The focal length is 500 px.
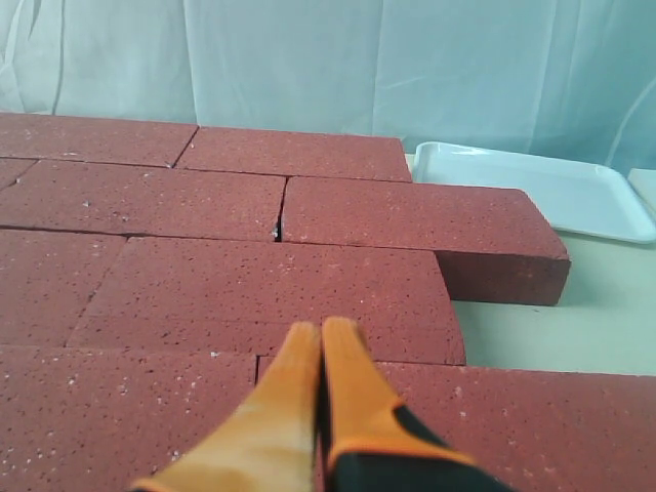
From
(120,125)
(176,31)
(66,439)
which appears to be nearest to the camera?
(66,439)

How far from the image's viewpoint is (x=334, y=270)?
0.37 m

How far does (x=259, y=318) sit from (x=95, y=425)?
10.8cm

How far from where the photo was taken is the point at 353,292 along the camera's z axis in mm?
349

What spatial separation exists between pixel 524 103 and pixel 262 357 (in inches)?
21.97

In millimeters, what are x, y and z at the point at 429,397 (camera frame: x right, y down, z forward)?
(57, 94, 278)

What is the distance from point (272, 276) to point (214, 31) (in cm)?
44.3

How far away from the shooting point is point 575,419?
0.890ft

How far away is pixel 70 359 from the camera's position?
28.2 centimetres

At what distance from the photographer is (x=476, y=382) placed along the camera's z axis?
0.29m

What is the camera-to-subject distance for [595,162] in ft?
2.39

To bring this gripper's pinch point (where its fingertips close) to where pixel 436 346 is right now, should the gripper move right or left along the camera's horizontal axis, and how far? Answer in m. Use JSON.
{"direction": "right", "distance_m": 0.068}

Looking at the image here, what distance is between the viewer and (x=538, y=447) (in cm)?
25.7

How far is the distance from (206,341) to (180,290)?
0.05 m

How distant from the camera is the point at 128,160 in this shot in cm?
50.7

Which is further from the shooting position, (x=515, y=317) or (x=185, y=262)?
(x=515, y=317)

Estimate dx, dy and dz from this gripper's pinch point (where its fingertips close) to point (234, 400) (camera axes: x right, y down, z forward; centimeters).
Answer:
(-4.8, 6.0, 14.6)

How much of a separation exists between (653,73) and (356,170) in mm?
441

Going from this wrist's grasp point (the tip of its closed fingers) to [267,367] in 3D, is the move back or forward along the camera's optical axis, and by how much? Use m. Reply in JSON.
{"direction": "forward", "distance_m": 0.166}

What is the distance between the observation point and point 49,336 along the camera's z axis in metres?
0.30

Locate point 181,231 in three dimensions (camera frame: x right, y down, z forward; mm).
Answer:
(-115, 5, 404)

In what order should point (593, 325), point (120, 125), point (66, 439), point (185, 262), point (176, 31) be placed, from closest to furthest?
point (66, 439)
point (185, 262)
point (593, 325)
point (120, 125)
point (176, 31)

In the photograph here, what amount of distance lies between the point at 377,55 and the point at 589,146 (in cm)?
32.5

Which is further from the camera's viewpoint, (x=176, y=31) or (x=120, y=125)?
(x=176, y=31)

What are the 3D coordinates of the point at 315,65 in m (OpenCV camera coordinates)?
(-0.015, -0.216, 0.687)

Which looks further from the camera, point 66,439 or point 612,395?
point 612,395

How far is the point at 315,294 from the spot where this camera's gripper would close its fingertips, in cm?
22.5
